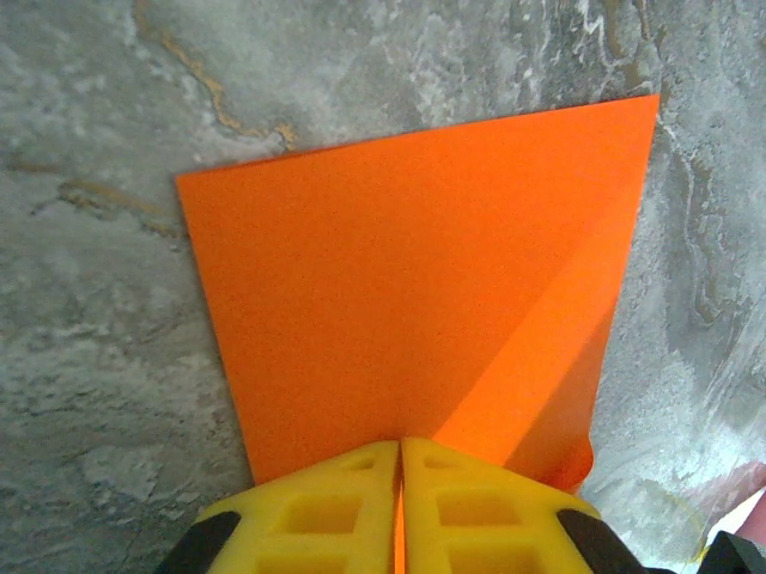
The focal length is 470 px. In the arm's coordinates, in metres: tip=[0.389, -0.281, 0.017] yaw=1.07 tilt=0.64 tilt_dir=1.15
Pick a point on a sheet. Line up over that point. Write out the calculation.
Sheet: pixel (407, 263)
Spot straight below the gripper: (395, 463)
Offset right in the picture: about 0.001 m
Offset up in the picture: about 0.043 m
Picture right, in the arm's axes = (cos(yaw), sin(yaw)) = (cos(1.07), sin(1.07)) = (0.480, 0.877)
Picture up, in the arm's axes = (-sin(yaw), cos(yaw)) = (-0.877, 0.480)
Move = offset right * picture right + offset up * picture up = 0.001 * (0.480, 0.877) + 0.043 * (-0.877, 0.480) = (-0.037, 0.022) m
Target = tip + move = (0.389, -0.281) + (-0.037, 0.022) = (0.352, -0.259) m
Length of the move = sqrt((-0.037)^2 + 0.022^2) = 0.043 m
Lined up before the move (within 0.02 m)? 0.043 >= 0.02, so no
